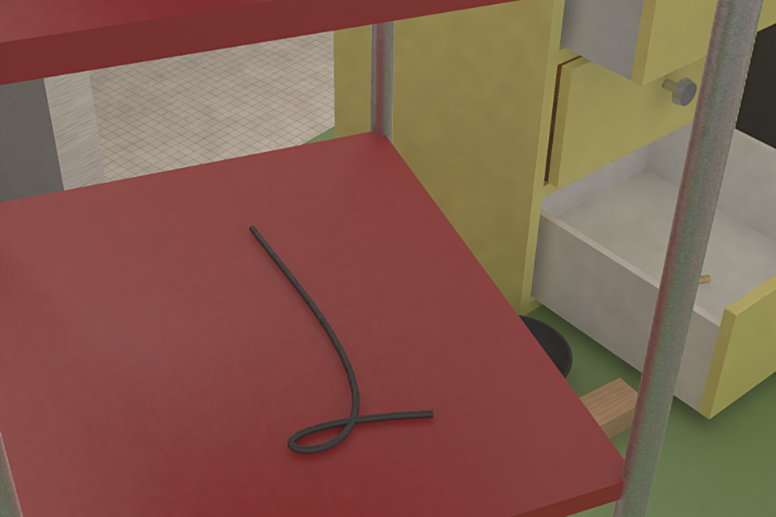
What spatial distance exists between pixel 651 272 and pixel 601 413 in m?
0.230

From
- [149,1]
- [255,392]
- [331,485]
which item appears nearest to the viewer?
[149,1]

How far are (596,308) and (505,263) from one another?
4.08 inches

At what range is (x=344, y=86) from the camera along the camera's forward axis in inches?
50.17

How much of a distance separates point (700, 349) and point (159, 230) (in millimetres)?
509

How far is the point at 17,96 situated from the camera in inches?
86.92

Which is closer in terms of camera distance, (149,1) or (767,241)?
(149,1)

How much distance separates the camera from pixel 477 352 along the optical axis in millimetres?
688

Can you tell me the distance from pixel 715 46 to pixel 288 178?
1.386 ft

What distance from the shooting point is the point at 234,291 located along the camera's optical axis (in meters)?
0.729

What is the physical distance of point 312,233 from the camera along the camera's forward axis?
0.778 metres

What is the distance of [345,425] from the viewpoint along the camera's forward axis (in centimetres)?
63.7

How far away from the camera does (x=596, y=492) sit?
60.7 centimetres

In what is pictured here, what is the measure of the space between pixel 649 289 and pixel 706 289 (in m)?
0.174

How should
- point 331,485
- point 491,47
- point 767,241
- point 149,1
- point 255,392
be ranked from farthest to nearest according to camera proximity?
1. point 767,241
2. point 491,47
3. point 255,392
4. point 331,485
5. point 149,1

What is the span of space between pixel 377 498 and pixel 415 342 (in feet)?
0.400

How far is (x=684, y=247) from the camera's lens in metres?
0.512

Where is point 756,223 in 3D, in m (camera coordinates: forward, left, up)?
(1.287, -0.402, 0.038)

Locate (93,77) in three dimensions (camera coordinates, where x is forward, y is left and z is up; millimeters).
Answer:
(3049, 763, 468)

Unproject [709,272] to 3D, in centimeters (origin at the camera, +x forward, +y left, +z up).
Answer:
(123.0, -33.6, -1.5)

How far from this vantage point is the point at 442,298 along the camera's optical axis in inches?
28.61

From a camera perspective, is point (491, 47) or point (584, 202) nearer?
point (491, 47)
